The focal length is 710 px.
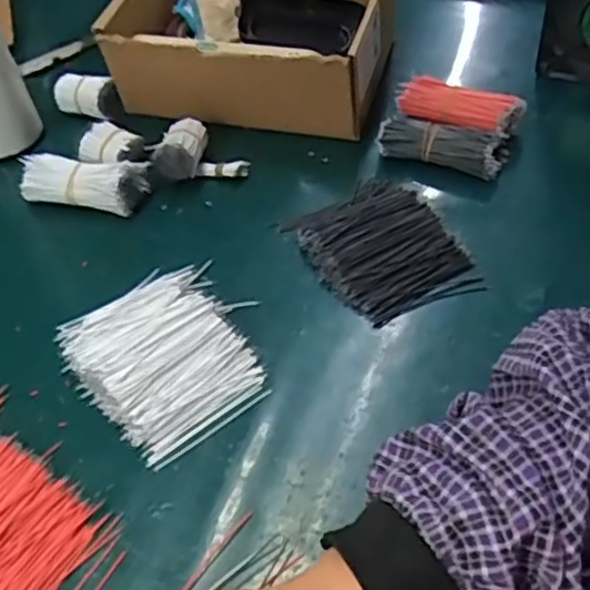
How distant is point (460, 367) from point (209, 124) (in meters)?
0.305

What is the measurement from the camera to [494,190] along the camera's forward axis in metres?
0.528

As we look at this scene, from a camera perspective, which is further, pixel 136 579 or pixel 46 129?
pixel 46 129

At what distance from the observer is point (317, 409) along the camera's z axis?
43.2cm

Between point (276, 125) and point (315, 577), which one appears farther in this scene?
point (276, 125)

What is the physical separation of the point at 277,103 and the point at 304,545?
13.32 inches

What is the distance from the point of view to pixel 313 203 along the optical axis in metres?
0.540

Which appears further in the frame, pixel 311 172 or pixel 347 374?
pixel 311 172

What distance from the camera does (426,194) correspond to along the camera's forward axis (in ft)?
1.724

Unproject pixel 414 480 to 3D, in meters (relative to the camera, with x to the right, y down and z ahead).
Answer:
(0.053, 0.082, 0.316)

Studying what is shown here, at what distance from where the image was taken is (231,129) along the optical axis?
59.7cm

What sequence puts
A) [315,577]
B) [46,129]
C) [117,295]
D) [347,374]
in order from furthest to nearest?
[46,129], [117,295], [347,374], [315,577]

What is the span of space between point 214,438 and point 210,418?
0.042ft

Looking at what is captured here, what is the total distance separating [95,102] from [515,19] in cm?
40.4

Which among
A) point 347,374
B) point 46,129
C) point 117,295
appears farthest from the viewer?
point 46,129

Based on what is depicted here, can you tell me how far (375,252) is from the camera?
0.485 meters

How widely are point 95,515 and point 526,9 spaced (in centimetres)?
59.1

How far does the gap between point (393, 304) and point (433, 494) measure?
180 mm

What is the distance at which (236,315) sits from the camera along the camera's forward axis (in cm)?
47.7

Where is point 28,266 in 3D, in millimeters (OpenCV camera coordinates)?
(-194, -21, 524)

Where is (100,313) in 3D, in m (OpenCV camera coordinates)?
(-0.132, 0.012, 0.490)

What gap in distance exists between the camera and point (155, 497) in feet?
1.334

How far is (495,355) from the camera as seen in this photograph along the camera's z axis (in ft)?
1.461
